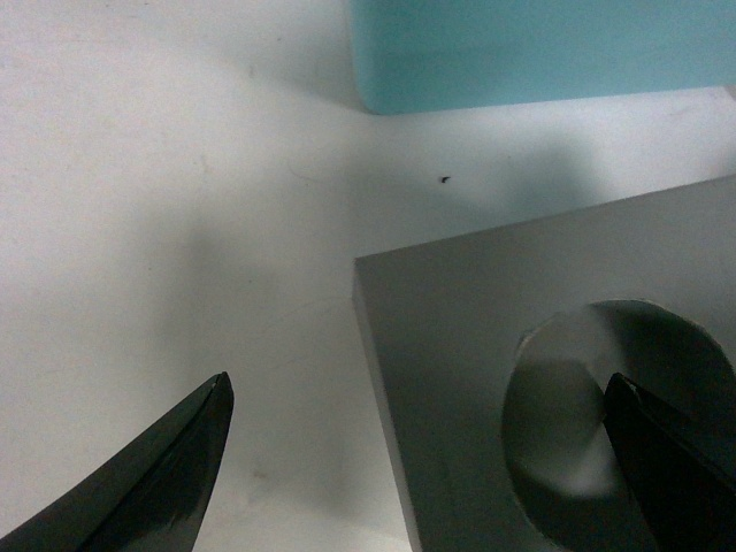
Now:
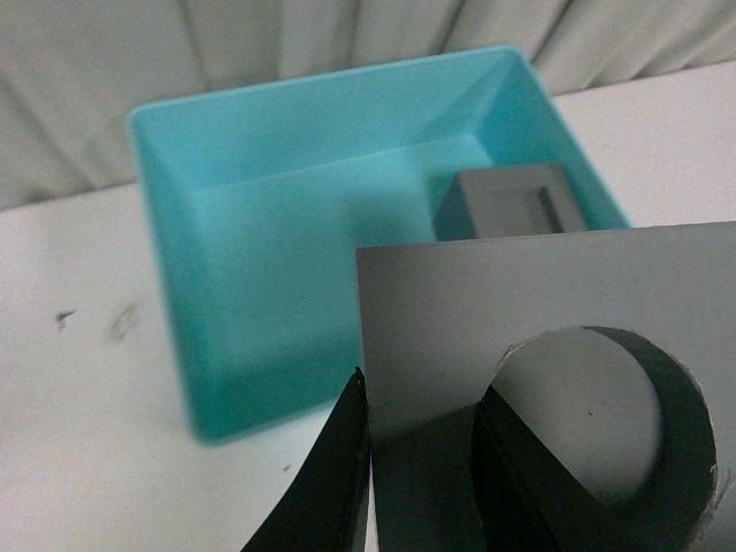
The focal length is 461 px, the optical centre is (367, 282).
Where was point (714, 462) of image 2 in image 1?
moved
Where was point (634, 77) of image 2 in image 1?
out of view
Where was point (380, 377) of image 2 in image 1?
moved
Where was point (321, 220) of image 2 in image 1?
out of view
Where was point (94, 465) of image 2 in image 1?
[123, 100]
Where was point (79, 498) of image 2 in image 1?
[94, 147]
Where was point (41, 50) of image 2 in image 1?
out of view
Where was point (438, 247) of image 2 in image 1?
moved
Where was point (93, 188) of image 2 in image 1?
out of view
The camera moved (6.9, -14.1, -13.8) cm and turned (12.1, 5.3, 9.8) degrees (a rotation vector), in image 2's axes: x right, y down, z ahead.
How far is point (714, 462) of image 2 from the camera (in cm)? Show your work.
Same point in image 1: it moved, so can't triangulate
Depth ≈ 9.2 cm
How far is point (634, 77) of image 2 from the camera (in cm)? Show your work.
Same point in image 1: out of view, so can't triangulate
Depth ≈ 53.9 cm
